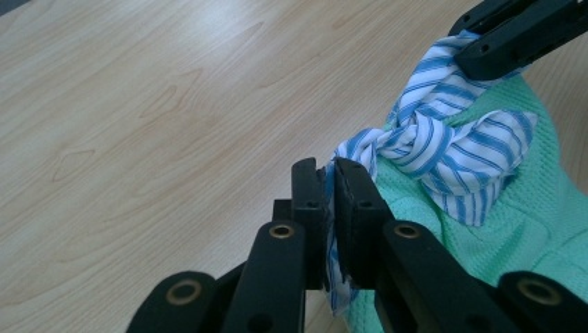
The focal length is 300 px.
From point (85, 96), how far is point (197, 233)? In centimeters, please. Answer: ~14.7cm
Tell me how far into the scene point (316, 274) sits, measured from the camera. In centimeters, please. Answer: I'd estimate 7.8cm.
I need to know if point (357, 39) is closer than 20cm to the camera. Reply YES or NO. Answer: NO
